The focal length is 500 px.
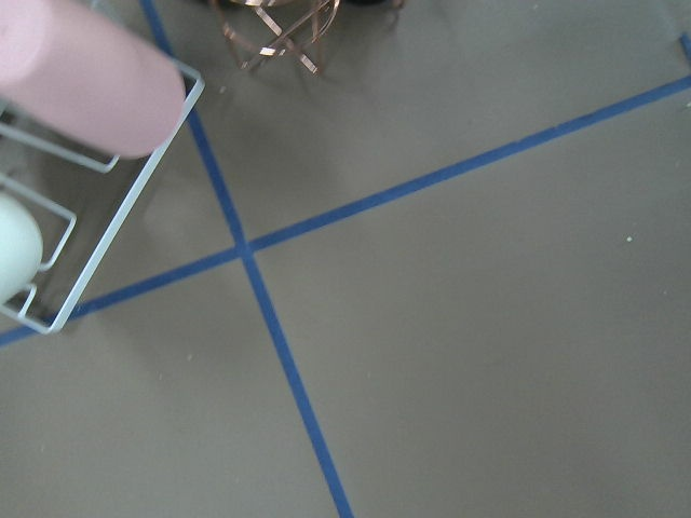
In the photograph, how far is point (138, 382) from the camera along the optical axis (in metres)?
0.378

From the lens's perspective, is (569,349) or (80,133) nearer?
(80,133)

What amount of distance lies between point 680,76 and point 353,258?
31.1 cm

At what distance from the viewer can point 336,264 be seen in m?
0.390

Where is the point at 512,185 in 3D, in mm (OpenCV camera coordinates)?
(132, -61, 400)

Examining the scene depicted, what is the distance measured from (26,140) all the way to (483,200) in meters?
0.359

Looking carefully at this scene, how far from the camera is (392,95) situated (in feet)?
1.323

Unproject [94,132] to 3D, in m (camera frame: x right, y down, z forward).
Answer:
(-0.148, -0.076, 0.294)

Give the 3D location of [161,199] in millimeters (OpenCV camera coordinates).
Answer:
(-143, -49, 390)

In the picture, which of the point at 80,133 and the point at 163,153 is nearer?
the point at 80,133

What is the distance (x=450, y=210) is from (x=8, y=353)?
13.95 inches

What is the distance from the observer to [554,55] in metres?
0.411

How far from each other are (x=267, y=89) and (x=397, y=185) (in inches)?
5.09

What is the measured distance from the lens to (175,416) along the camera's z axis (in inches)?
14.84

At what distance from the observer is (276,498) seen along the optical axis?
0.375 m

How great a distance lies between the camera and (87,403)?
1.231ft

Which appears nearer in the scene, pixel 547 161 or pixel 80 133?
pixel 80 133

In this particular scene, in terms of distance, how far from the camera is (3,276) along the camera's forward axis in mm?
280

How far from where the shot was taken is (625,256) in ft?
1.307

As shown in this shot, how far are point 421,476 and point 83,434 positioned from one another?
0.255m

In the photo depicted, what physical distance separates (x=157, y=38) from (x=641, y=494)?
1.709ft
